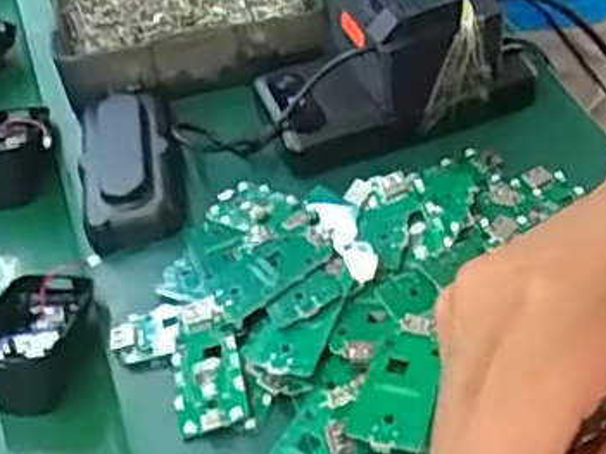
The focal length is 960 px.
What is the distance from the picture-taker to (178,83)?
59.2cm

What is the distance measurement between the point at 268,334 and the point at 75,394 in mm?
102

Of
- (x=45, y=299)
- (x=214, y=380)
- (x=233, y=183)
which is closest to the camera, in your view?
(x=214, y=380)

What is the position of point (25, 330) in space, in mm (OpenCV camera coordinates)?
(-132, 49, 479)

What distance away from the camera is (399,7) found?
499 millimetres

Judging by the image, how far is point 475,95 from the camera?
0.538 m

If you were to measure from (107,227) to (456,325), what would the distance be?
30.9 centimetres

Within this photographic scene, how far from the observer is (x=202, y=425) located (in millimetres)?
430

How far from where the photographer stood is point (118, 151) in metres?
0.528

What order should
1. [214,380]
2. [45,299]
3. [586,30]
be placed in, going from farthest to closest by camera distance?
[586,30]
[45,299]
[214,380]

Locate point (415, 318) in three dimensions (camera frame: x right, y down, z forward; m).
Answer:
(0.049, 0.040, 0.421)

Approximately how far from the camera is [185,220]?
0.515 metres

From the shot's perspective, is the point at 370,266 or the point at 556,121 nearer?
the point at 370,266

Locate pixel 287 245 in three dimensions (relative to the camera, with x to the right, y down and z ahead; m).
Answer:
(-0.007, 0.009, 0.468)

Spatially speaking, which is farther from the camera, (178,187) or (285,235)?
(178,187)

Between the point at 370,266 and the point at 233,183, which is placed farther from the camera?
the point at 233,183

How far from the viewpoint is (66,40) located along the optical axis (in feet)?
2.000

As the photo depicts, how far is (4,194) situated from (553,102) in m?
0.322

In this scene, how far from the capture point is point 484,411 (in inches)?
8.43

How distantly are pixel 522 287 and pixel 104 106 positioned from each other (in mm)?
383

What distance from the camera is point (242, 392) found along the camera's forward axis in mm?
435

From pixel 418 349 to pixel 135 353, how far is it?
0.450 ft

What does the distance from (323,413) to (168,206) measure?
15.3 cm
